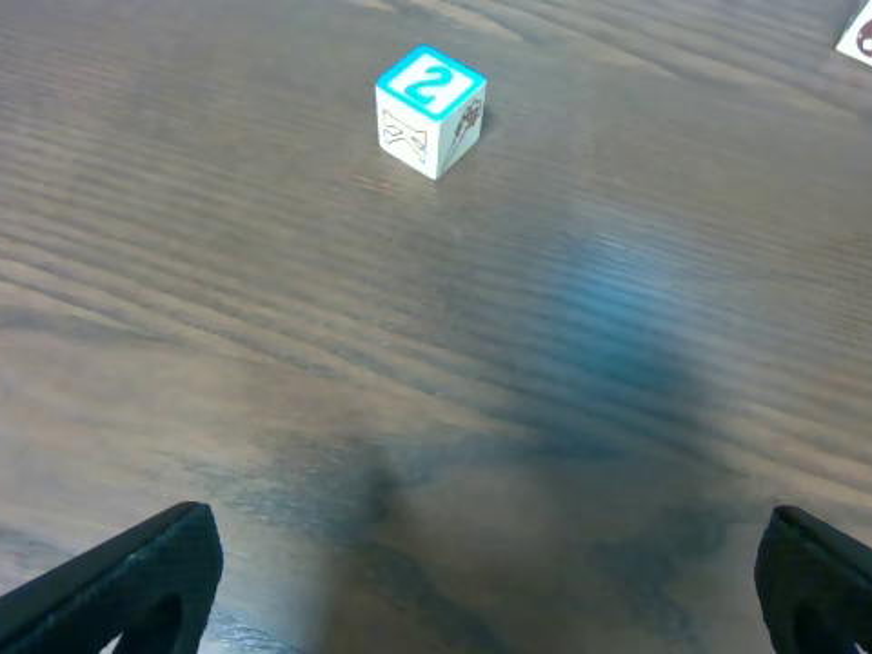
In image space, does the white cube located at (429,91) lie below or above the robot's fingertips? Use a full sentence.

In the image, the white cube located at (429,91) is above the robot's fingertips.

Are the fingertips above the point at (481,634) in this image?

Yes.

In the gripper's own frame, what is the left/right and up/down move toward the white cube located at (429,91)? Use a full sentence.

To face the white cube located at (429,91) head-on, the hand should translate 19mm left and 56mm up.

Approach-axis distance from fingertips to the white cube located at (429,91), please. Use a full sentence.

The gripper's remaining advance to be level with the white cube located at (429,91) is 151mm.

